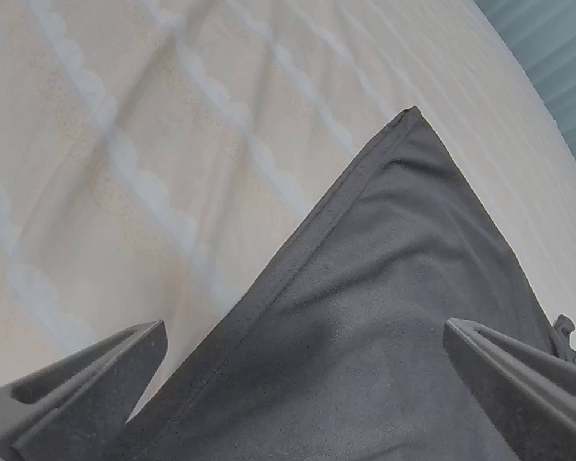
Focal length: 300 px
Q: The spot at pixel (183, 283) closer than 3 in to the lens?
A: No
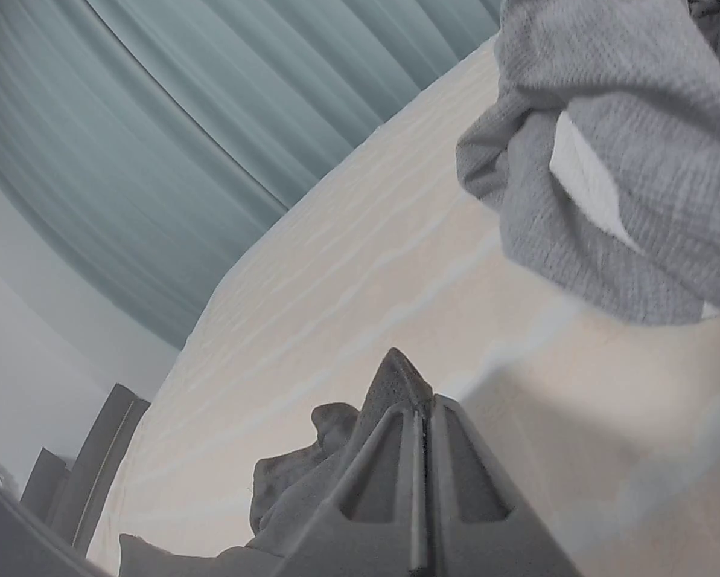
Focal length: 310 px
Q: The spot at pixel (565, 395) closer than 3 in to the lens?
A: No
